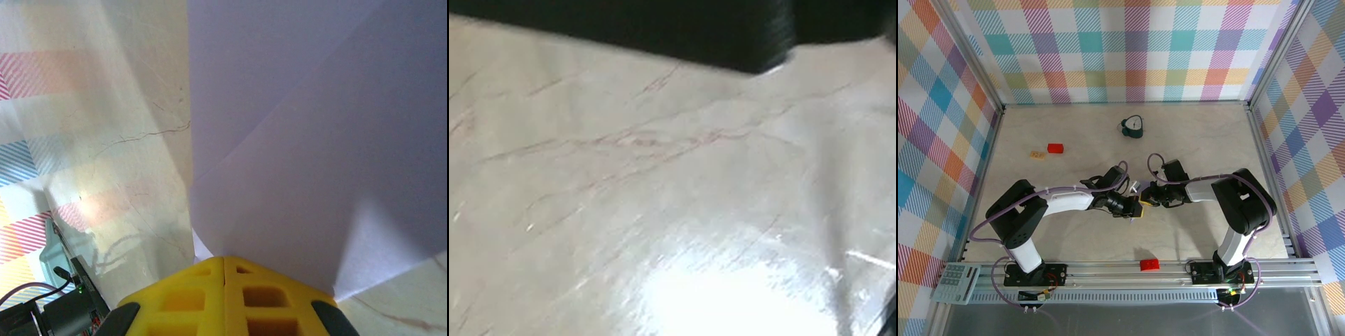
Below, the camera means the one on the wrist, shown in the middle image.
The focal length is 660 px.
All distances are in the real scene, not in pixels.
The spot at (488, 333) and the spot at (890, 266) are 19 centimetres apart.
Looking through the camera, the spot at (601, 316) is about 15 centimetres away.
Along the camera's viewing axis, the spot at (890, 266) is 28 centimetres out.
By my estimate, the spot at (686, 311) is 18 centimetres from the camera.
The spot at (686, 311) and the spot at (601, 316) are 3 centimetres apart.
The spot at (677, 139) sits deeper in the scene than the spot at (473, 303), by 3 centimetres.
By my estimate, the spot at (665, 103) is 15 centimetres from the camera.
The spot at (488, 333) sits 13 centimetres from the camera.
